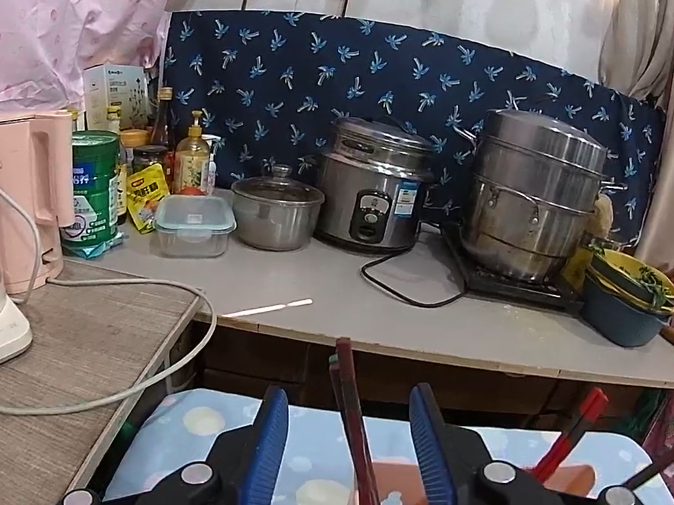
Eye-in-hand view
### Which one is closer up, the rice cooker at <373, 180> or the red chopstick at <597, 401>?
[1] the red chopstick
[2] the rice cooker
[1] the red chopstick

